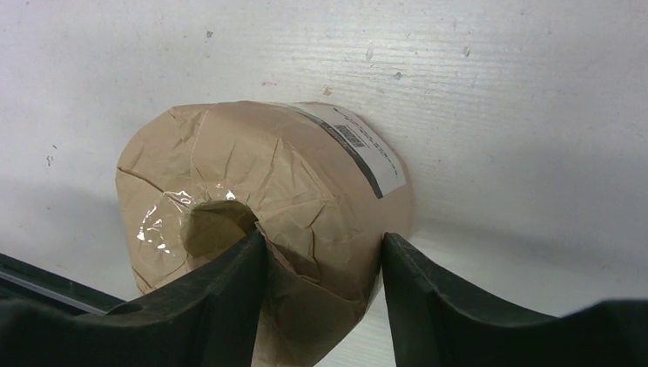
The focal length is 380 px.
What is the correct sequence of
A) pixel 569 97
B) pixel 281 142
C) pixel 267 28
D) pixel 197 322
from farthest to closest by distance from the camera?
1. pixel 267 28
2. pixel 569 97
3. pixel 281 142
4. pixel 197 322

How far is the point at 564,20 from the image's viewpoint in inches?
7.22

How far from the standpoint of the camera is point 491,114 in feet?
0.661

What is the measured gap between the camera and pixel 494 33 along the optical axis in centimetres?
19.5

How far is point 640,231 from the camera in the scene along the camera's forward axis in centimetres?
18.4

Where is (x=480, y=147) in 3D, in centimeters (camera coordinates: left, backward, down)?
(-8.6, -20.6, -2.0)

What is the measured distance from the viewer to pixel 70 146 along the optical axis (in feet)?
1.057

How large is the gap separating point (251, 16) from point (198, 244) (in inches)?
6.69

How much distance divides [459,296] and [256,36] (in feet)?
0.706

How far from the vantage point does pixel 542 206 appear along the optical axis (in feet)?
0.653

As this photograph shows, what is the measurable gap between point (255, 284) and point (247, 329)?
1.4 cm

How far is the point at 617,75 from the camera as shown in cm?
17.9

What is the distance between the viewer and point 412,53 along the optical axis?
21.2cm

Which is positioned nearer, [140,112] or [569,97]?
[569,97]

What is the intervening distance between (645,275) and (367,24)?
198mm

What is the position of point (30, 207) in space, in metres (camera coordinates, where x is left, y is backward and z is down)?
(0.273, -0.354, 0.023)

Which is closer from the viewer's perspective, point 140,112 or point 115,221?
point 140,112

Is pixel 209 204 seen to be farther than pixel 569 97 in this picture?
No

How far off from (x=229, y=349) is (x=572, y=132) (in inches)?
7.55

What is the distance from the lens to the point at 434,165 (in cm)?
21.6

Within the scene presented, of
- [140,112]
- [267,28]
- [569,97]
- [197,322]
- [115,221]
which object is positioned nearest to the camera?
[197,322]

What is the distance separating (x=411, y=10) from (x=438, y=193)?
0.103m

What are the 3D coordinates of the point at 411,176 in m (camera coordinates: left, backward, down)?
(-0.052, -0.223, -0.004)
